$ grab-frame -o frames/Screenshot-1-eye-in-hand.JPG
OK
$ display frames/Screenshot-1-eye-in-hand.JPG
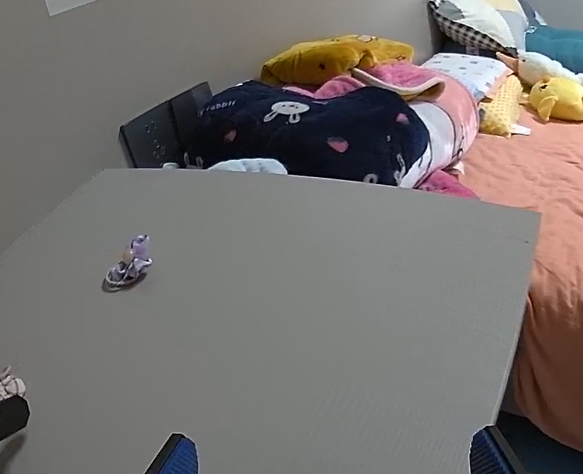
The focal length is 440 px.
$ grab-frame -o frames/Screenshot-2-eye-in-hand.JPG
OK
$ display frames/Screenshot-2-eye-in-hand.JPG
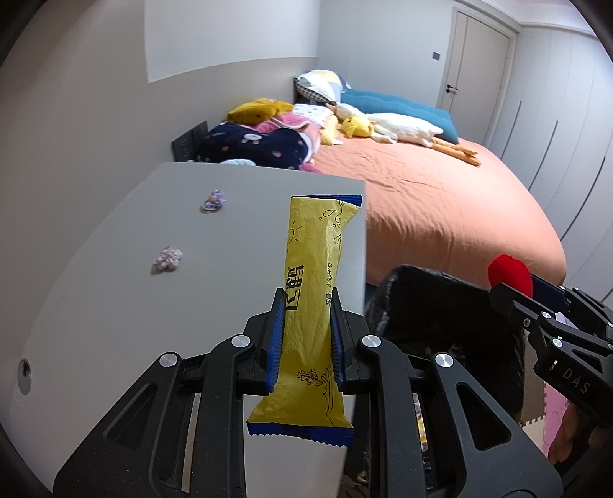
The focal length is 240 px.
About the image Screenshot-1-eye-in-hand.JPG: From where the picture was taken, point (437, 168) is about 70.2 cm away.
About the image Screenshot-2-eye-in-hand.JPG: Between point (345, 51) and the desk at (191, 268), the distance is 291.0 cm.
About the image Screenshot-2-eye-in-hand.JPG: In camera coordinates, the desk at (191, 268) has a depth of 28.5 cm.
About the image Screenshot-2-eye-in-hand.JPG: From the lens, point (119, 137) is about 33.1 cm away.
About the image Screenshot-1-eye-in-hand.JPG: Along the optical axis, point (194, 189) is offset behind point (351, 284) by 15.2 cm.
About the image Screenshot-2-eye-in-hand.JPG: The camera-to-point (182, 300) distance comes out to 25.2 cm.
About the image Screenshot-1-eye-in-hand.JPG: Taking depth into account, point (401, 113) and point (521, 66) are 113.3 cm apart.
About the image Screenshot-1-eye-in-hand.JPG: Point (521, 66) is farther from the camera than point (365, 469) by 114.2 cm.
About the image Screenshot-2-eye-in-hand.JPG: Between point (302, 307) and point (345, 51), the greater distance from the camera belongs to point (345, 51).
